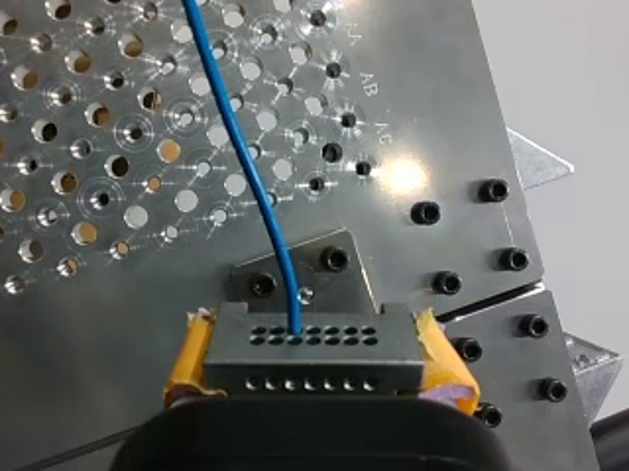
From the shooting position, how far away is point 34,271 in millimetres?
220

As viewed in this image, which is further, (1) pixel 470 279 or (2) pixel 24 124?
(1) pixel 470 279

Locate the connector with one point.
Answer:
[315, 338]

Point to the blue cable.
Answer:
(242, 148)

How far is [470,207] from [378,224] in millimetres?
39

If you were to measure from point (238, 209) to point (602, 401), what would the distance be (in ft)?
0.635

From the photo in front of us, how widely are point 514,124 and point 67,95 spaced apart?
188 millimetres

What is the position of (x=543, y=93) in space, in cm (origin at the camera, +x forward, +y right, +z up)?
(27.1, 10.3, 6.4)

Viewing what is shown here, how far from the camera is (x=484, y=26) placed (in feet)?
0.864

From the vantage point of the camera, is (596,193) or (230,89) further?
(596,193)

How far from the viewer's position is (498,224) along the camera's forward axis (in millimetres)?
248

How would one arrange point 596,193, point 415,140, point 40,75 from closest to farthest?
point 40,75 → point 415,140 → point 596,193

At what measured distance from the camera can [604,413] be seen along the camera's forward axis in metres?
0.309

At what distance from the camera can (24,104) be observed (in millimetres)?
216

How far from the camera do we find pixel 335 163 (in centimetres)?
23.6

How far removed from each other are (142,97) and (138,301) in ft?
0.257

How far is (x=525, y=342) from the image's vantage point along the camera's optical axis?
254mm

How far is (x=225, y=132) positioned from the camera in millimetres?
229

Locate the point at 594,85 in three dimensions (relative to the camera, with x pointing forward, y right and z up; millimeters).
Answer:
(275, 127, 68)
